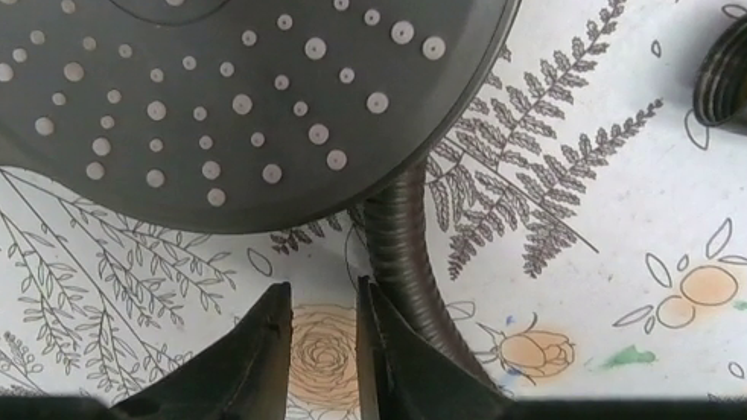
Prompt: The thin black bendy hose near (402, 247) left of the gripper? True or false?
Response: false

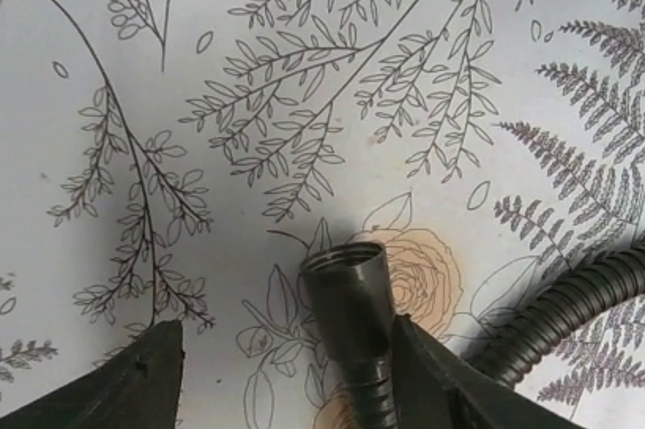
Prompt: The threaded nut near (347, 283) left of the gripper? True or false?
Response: false

